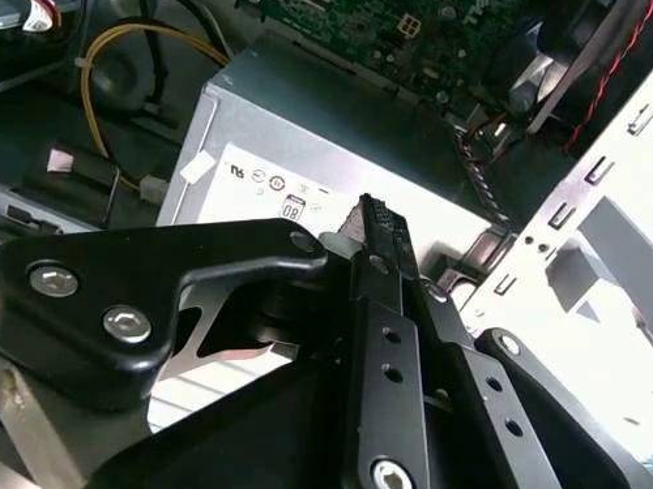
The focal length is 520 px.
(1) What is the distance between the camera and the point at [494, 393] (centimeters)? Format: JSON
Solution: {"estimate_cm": 8.9}
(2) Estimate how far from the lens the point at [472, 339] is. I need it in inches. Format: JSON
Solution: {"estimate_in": 4.8}
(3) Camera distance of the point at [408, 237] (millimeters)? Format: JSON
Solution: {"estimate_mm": 152}
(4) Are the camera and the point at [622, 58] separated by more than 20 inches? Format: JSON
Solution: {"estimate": false}
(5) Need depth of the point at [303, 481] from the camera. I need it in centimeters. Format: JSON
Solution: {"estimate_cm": 6.8}
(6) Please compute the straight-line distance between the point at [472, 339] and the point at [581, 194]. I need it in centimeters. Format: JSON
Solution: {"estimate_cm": 10.8}
